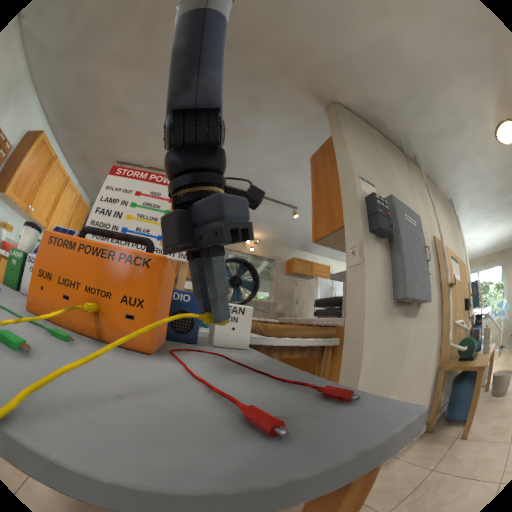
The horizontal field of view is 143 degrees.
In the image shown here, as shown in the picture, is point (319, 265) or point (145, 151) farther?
point (319, 265)

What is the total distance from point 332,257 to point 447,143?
3601mm

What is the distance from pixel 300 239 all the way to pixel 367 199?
2.944 m

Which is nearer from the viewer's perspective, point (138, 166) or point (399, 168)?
point (399, 168)

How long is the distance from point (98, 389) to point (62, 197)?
3.017 metres

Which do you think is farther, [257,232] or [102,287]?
[257,232]

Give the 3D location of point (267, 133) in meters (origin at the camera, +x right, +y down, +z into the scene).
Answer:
(0.104, -1.111, 1.629)

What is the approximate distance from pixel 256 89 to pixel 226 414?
1752 mm

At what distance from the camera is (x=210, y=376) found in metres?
0.210

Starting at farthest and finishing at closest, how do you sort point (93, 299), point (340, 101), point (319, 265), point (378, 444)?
point (319, 265), point (340, 101), point (93, 299), point (378, 444)

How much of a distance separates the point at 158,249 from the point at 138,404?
55.8cm

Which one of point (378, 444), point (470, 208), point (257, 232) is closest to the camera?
point (378, 444)

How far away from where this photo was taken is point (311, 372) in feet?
3.114

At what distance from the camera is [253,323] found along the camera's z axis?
0.822 meters

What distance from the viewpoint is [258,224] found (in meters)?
3.430

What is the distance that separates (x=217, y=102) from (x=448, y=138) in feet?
7.331

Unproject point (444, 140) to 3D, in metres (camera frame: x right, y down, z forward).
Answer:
(1.772, -1.086, 1.112)

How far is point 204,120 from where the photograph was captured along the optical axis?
0.194 meters

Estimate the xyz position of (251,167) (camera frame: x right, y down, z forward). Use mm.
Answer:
(-49, -973, 2109)

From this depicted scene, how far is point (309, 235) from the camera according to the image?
141.64 inches

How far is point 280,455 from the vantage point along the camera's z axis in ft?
0.233

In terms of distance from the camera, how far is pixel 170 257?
1.981 ft

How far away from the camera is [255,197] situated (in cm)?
26.4
